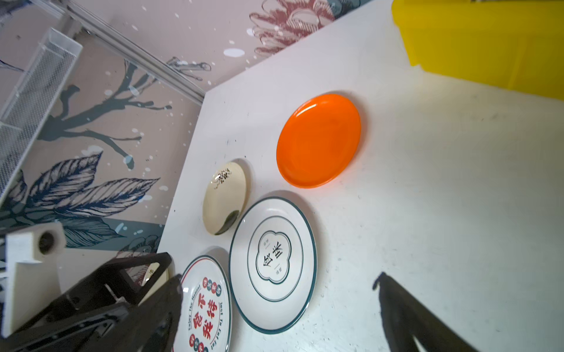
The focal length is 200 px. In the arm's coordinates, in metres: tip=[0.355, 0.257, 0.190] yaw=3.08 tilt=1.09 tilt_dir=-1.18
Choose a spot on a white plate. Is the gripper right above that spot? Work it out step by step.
White plate: at (273, 257)
Spot straight below the gripper: (385, 282)
Gap right in the picture ≈ -0.164 m
Gap up in the picture ≈ 0.032 m
Picture right, in the arm's axes = (cos(yaw), sin(yaw)) = (cos(3.08), sin(3.08)) = (-0.998, 0.062)
Picture up, in the arm's axes = (-sin(yaw), cos(yaw)) = (-0.062, -0.998)
Move = gap right × picture right + gap up × picture up = -0.164 × (-0.998, 0.062) + 0.032 × (-0.062, -0.998) = (0.162, -0.042) m
New position = tip + move = (0.355, 0.257) + (0.162, -0.042) = (0.517, 0.215) m
Distance to move = √(0.162² + (-0.042)²) = 0.167 m
Lined up (within 0.02 m)? 0.167 ≥ 0.02, so no
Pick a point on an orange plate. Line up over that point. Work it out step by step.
Orange plate: at (320, 136)
Spot straight below the gripper: (385, 282)
Gap right in the picture ≈ -0.056 m
Gap up in the picture ≈ 0.203 m
Picture right, in the arm's axes = (cos(yaw), sin(yaw)) = (cos(3.08), sin(3.08)) = (-0.998, 0.062)
Picture up, in the arm's axes = (-sin(yaw), cos(yaw)) = (-0.062, -0.998)
Move = gap right × picture right + gap up × picture up = -0.056 × (-0.998, 0.062) + 0.203 × (-0.062, -0.998) = (0.043, -0.206) m
New position = tip + move = (0.355, 0.257) + (0.043, -0.206) = (0.398, 0.051) m
Distance to move = √(0.043² + (-0.206)²) = 0.210 m
Lined up before moving (within 0.02 m)? 0.210 ≥ 0.02, so no
